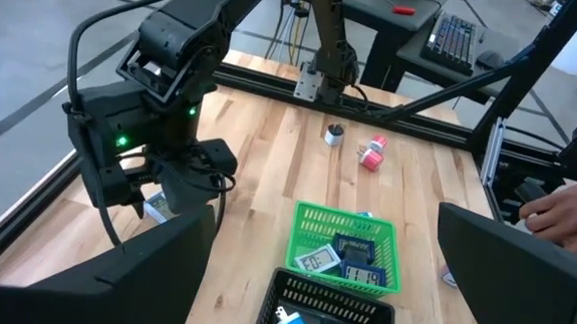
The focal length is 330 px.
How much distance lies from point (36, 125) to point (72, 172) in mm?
1602

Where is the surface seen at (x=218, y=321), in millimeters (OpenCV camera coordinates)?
(-86, 195, 399)

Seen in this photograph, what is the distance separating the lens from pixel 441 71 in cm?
89.6

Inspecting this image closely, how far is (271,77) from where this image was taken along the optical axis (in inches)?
31.27

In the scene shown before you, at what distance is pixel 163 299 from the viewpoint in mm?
76

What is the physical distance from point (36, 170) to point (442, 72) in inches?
69.43

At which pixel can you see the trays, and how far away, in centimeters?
(327,217), 49.0 centimeters

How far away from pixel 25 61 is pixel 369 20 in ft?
7.422

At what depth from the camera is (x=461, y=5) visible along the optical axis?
3.832 m

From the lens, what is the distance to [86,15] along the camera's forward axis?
8.751ft

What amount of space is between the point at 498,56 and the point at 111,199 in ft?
3.682

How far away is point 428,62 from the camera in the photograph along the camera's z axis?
918 millimetres

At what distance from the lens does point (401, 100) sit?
84.4cm

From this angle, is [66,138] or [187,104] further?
[66,138]

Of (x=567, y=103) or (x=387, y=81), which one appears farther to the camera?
(x=567, y=103)

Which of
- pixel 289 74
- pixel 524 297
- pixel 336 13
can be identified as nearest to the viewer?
pixel 524 297

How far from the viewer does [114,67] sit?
2.231m

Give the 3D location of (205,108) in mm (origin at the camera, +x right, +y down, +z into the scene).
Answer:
(-175, -113, 691)
